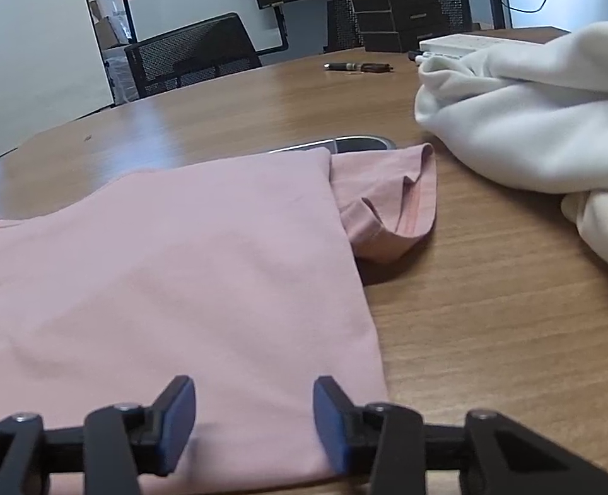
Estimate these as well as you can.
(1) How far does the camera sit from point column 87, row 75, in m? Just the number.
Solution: 1.892
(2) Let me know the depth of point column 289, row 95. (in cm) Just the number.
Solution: 68.4
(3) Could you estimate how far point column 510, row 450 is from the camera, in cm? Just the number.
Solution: 7.8
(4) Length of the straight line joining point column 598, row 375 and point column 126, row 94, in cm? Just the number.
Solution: 216.6
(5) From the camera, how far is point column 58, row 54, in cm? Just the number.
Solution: 185.8
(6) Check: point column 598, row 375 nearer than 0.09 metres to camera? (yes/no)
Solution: no
